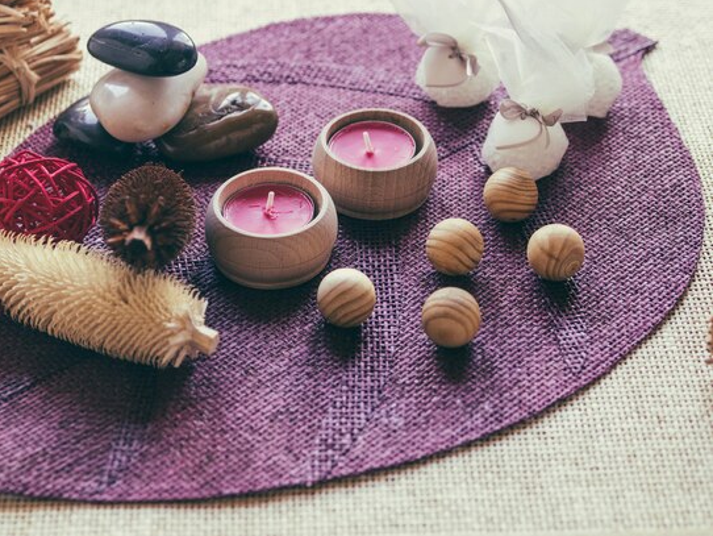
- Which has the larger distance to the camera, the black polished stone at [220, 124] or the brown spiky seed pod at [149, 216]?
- The more distant is the black polished stone.
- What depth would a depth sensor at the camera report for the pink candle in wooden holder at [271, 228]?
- Maybe 66 centimeters.
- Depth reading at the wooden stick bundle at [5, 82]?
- 77 centimeters, roughly.
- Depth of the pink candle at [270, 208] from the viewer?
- It's about 66 centimeters away.
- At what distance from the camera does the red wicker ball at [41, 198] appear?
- The red wicker ball at [41, 198] sits about 65 centimeters away.
